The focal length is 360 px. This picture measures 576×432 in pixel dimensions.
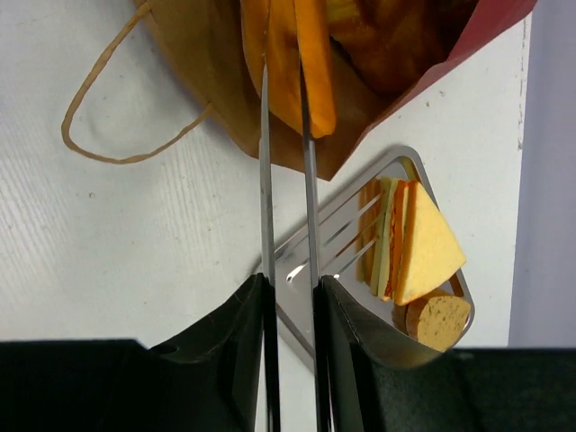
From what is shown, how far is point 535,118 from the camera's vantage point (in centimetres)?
52.5

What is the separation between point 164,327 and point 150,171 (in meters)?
0.14

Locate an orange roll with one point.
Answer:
(294, 64)

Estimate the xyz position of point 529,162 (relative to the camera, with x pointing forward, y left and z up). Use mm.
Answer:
(549, -368, 93)

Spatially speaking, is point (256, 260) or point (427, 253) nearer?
point (256, 260)

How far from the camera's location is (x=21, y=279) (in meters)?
0.26

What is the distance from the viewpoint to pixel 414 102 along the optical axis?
1.348ft

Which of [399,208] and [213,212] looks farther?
[399,208]

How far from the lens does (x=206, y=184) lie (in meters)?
0.32

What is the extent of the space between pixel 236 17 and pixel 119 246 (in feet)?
0.67

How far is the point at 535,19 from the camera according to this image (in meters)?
0.48

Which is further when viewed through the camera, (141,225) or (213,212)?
(213,212)

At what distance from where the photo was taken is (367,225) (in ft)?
1.37

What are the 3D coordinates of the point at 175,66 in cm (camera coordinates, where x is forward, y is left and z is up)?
(26.6, 9.1, 11.8)

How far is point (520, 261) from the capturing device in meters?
0.60

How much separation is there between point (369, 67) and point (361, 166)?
117mm

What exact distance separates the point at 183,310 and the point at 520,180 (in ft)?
1.74

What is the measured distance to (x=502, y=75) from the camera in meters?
0.47
